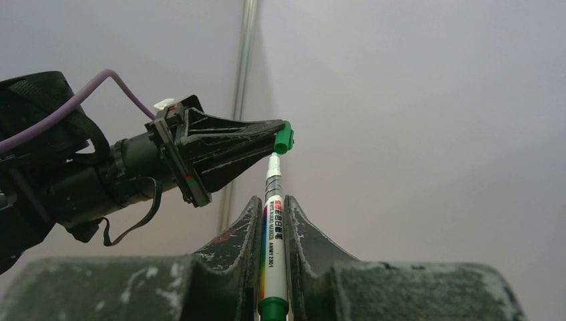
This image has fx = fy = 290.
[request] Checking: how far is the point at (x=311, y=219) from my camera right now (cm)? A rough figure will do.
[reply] roughly 86 cm
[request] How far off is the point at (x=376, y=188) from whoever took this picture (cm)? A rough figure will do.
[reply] roughly 75 cm
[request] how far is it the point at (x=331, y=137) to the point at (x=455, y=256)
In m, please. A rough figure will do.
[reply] roughly 0.42 m
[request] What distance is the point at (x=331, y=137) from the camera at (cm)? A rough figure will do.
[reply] roughly 82 cm
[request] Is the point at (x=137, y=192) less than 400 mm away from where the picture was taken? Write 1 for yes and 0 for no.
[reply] 1
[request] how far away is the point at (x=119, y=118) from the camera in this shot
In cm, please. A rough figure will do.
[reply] roughly 67 cm
